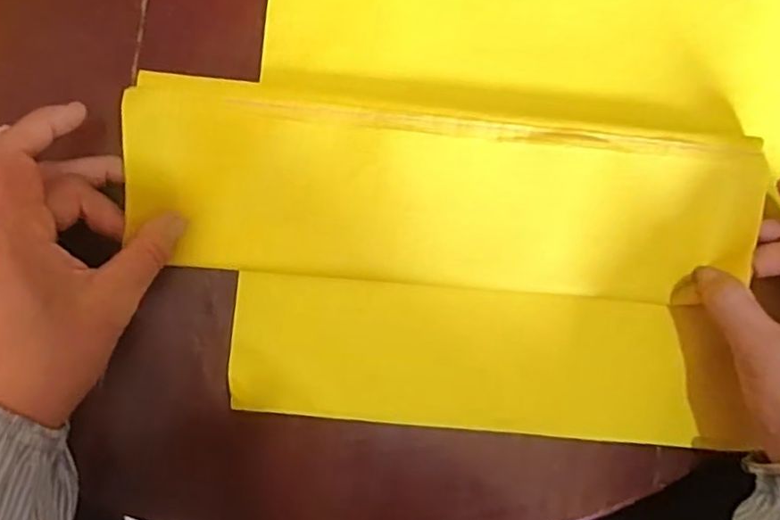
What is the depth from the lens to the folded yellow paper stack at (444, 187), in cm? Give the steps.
Edges: (123, 163), (760, 224)
True span parallel to the image plane ≈ 35.3 cm
Span in pixels = √((760 - 123)² + (224 - 163)²) = 640 px
Focal length ≈ 640 px
Distance = focal length · true span / span in pixels = 640 · 35.3 / 640 = 35.3 cm
